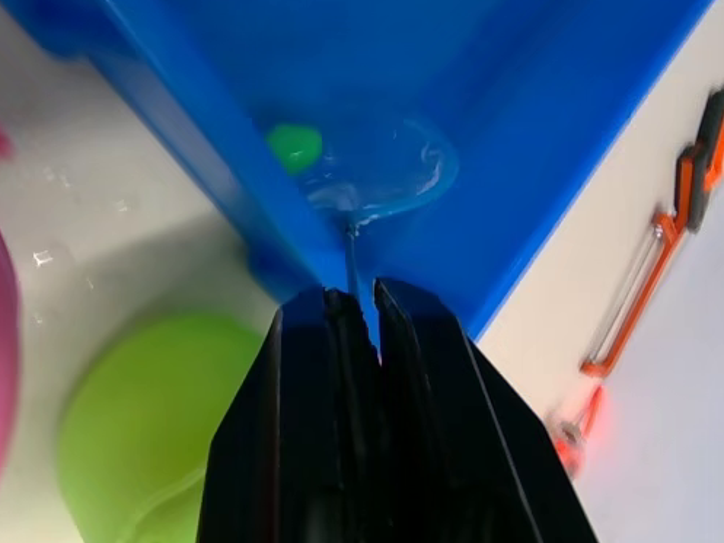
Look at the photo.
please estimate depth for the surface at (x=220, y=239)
Roughly 20.0 cm

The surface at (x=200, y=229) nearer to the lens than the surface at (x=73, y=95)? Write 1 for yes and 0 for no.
0

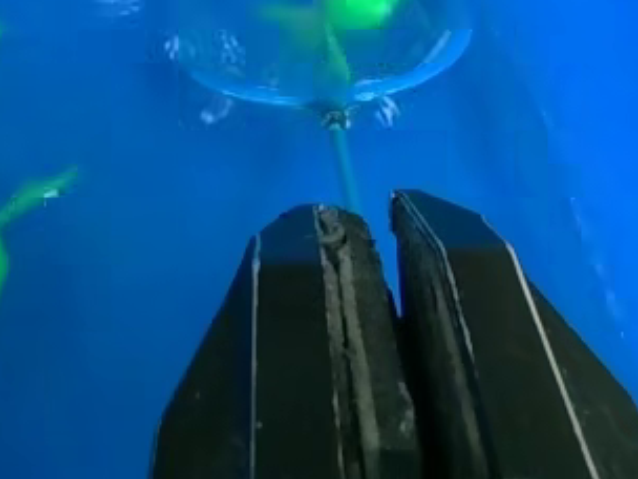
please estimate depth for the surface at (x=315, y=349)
Roughly 6.5 cm

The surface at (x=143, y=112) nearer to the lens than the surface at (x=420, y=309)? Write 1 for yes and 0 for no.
0

